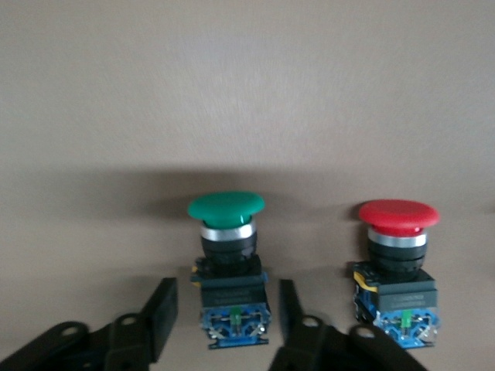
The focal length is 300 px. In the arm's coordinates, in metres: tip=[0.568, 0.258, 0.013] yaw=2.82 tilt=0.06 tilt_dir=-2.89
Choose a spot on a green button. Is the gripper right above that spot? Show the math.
Green button: at (227, 267)
Where the gripper would land: (229, 295)
Offset right in the picture ≈ -0.001 m
Offset up in the picture ≈ 0.019 m
Picture right, in the arm's axes = (cos(yaw), sin(yaw)) = (cos(2.82), sin(2.82)) = (-0.949, 0.316)
Picture up, in the arm's axes = (-sin(yaw), cos(yaw)) = (-0.316, -0.949)
Move = offset right × picture right + offset up × picture up = -0.001 × (-0.949, 0.316) + 0.019 × (-0.316, -0.949) = (-0.005, -0.018) m
Target = tip + move = (0.568, 0.258) + (-0.005, -0.018) = (0.563, 0.240) m
Distance to move = √((-0.005)² + (-0.018)²) = 0.019 m
Lined up (within 0.02 m)? 0.019 < 0.02, so yes
